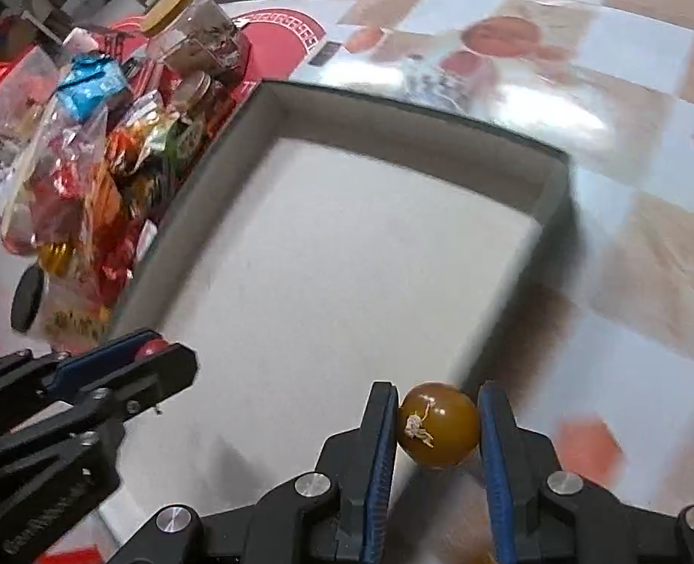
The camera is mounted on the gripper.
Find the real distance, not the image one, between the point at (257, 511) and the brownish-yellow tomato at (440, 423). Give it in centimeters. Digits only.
5.2
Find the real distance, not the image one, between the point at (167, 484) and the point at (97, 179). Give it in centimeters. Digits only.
50.0
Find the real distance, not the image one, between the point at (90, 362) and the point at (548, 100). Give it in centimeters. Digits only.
25.3
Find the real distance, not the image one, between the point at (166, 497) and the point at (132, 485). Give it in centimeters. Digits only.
3.8
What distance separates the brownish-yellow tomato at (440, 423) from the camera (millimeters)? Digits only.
107
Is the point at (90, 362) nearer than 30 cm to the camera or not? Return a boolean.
true
